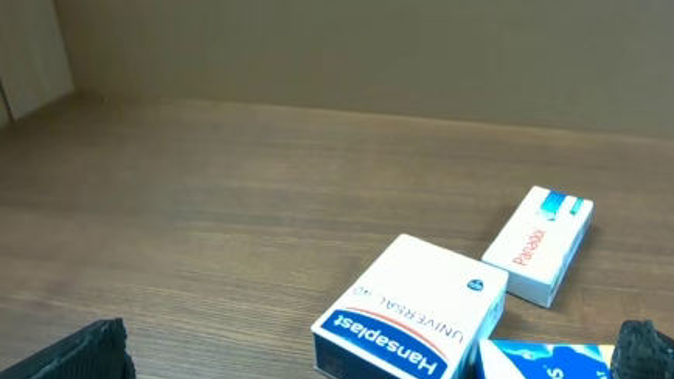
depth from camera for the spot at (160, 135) Close to 585 millimetres.
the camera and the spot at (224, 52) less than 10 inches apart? no
